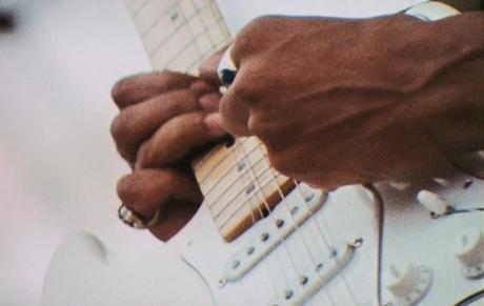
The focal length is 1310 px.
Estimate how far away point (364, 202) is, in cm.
68.9
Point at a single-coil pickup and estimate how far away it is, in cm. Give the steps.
Location: (274, 231)
Endpoints: (221, 282), (320, 190)
Span in pixels = √((320 − 221)² + (282 − 190)²) = 135 px
Physical span ≈ 7.5 cm
Distance = focal length × physical span ÷ span in pixels = 1310 × 7.5 ÷ 135 = 72.8 cm
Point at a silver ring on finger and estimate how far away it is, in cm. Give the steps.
Location: (136, 218)
Endpoints: (118, 215), (156, 222)
Span in pixels = √((156 − 118)² + (222 − 215)²) = 39 px
Physical span ≈ 2.4 cm
Distance = focal length × physical span ÷ span in pixels = 1310 × 2.4 ÷ 39 = 80.6 cm
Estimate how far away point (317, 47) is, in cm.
63.2
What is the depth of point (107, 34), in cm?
105.4
